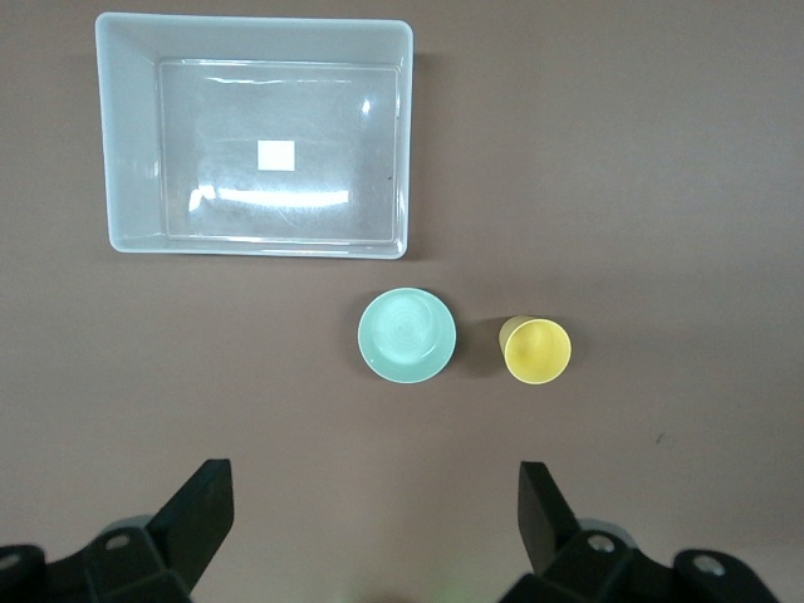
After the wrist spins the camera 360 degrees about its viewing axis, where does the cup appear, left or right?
right
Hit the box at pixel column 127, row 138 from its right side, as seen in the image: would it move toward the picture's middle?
no
